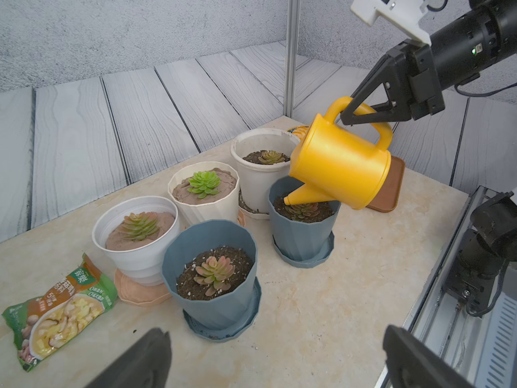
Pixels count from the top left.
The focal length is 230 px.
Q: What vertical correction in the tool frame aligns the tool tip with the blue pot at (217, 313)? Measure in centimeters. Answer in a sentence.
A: The up/down offset of the blue pot at (217, 313) from the tool axis, in the tool frame, is 18.0 centimeters down.
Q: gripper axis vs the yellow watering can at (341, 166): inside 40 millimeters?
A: no
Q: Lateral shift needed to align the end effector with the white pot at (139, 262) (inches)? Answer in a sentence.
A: Lining my fingers up with the white pot at (139, 262) takes a sideways move of 8.0 inches to the left.
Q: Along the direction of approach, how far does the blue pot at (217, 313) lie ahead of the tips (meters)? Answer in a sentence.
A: To be level with the blue pot at (217, 313), the gripper must still advance 0.156 meters.
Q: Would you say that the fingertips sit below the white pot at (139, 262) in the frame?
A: Yes.
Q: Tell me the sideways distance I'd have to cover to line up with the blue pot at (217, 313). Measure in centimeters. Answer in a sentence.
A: The lateral shift required before the jaws line up with the blue pot at (217, 313) is 7.2 centimeters to the left.
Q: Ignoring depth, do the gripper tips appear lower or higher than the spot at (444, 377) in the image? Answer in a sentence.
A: The gripper tips are higher in the image.
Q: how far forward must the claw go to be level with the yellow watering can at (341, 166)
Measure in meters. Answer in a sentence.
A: The forward offset of the yellow watering can at (341, 166) from the gripper's fingertips along the tool axis is 0.233 meters.
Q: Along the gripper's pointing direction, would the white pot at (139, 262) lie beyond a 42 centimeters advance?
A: no
